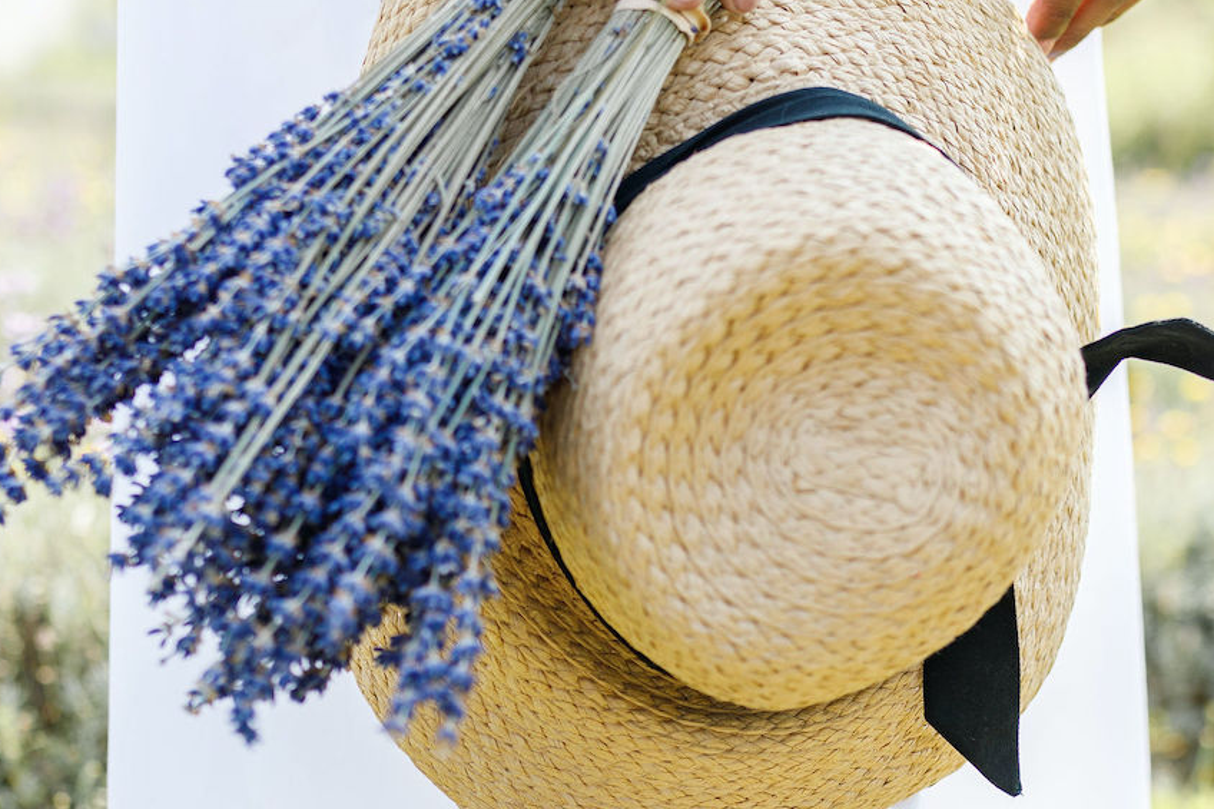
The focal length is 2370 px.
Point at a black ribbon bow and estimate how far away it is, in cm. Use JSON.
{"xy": [995, 636], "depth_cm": 80.9}
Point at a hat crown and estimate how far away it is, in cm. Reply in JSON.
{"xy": [808, 415], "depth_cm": 74.8}
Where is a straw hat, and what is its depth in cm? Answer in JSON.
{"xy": [788, 420], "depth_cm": 74.8}
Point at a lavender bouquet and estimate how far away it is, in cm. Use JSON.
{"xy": [350, 345], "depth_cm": 73.2}
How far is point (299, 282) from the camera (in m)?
0.743
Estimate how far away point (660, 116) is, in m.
0.809
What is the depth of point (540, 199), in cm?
75.7
